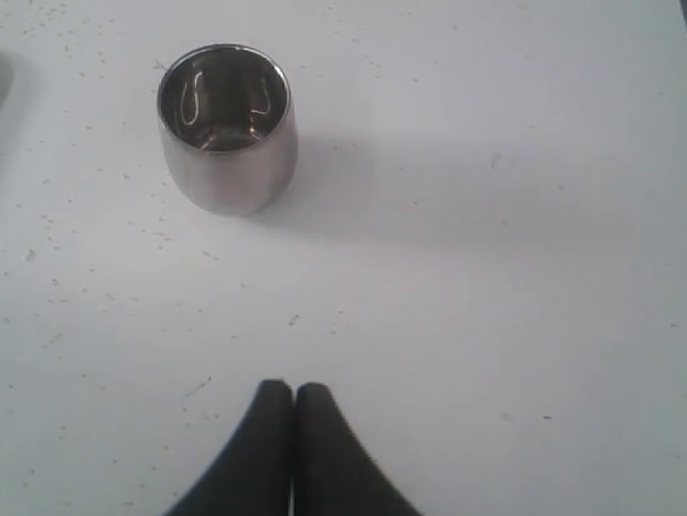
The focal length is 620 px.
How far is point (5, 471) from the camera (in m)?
0.32
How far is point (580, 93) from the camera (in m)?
0.40
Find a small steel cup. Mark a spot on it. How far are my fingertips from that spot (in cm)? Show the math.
Where the fingertips would meet: pixel (294, 442), depth: about 12.0 cm
Small steel cup: pixel (227, 118), depth: about 36.1 cm
Forward = object depth - fingertip depth = 36.1 - 12.0 = 24.1 cm
Right of the fingertips: about -4.0 cm
Down from the fingertips: about -12.4 cm
Distance = sqrt(forward^2 + right^2 + down^2) = sqrt(24.1^2 + (-4.0)^2 + (-12.4)^2) = 27.4 cm
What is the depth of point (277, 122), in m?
0.33
